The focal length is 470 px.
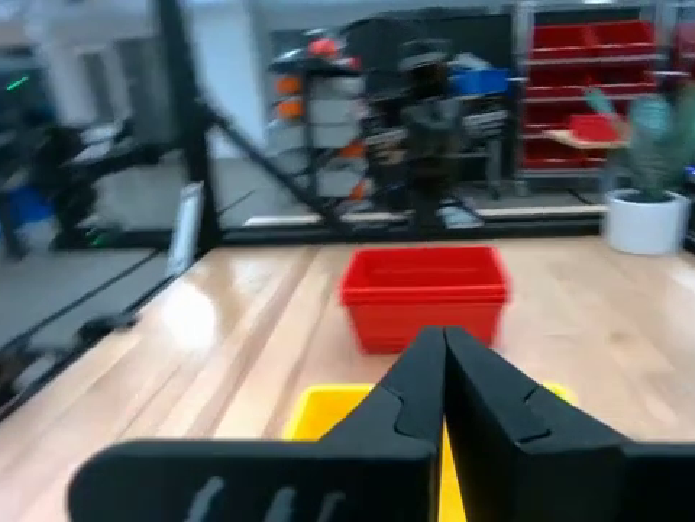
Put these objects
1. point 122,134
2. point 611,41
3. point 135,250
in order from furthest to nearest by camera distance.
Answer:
point 611,41 > point 122,134 > point 135,250

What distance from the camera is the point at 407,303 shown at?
0.41 m

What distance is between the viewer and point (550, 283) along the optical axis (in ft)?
1.80

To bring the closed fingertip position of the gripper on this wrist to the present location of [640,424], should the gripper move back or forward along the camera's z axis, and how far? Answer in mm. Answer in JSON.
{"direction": "forward", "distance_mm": 205}

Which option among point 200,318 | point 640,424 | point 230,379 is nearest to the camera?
point 640,424

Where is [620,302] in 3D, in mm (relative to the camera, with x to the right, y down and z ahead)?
(297, 45, 483)

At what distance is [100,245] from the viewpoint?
0.83 metres

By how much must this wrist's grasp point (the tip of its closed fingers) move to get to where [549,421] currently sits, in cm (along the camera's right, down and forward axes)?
(0.6, 0.2, -4.8)

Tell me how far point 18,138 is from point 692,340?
0.86m

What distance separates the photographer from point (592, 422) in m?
0.06

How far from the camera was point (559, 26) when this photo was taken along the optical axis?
3.70 meters

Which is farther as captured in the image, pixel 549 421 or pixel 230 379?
pixel 230 379

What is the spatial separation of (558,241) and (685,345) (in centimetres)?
30.9

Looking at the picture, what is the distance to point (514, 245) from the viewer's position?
26.84 inches

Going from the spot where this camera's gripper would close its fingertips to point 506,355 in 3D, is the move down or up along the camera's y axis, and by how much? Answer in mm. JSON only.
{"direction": "down", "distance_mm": 66}

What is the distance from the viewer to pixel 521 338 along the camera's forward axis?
437mm

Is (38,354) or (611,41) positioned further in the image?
(611,41)

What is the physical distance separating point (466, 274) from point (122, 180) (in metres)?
0.67

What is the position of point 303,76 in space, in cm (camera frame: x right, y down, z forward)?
(-23.0, -99.0, 256.3)

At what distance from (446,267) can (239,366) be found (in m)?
0.24

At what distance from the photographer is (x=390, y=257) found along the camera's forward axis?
52.4 cm

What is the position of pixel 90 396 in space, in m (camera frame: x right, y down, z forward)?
(-0.218, 0.116, 0.421)

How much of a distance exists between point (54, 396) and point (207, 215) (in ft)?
1.29

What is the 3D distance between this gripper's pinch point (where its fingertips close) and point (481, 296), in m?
0.31

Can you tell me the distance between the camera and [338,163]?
2.86m

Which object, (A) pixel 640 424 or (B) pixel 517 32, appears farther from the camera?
(B) pixel 517 32

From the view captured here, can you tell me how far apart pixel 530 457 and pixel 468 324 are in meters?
0.38
